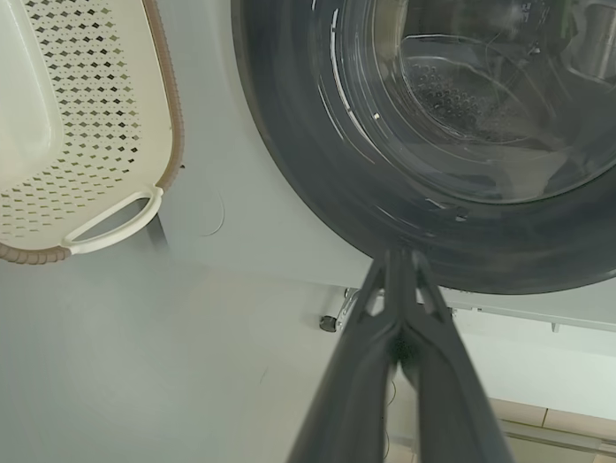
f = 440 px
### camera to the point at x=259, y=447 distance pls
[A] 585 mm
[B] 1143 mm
[B] 1143 mm

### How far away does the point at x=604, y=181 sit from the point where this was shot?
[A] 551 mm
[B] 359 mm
[B] 359 mm

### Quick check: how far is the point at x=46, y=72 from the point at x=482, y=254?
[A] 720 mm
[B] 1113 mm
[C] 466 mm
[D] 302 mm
[C] 466 mm

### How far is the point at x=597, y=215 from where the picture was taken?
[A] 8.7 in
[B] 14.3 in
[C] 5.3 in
[B] 14.3 in

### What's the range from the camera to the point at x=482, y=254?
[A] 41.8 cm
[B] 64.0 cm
[A] 41.8 cm

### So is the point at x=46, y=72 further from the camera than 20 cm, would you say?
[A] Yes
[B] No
[A] Yes

